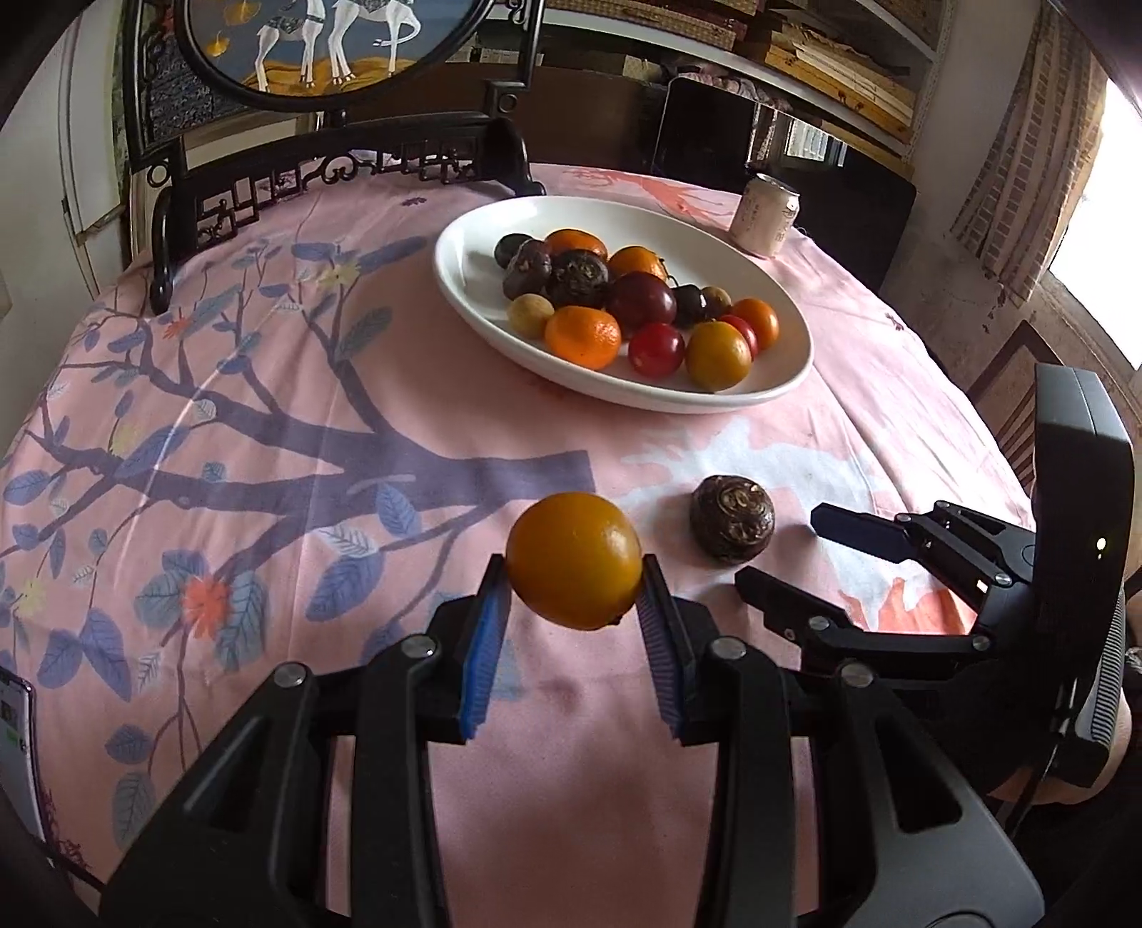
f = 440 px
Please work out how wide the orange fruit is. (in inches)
1.4in.
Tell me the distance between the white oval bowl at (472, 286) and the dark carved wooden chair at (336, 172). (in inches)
9.4in.
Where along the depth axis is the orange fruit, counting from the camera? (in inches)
4.0in.
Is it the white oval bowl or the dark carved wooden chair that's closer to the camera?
The white oval bowl.
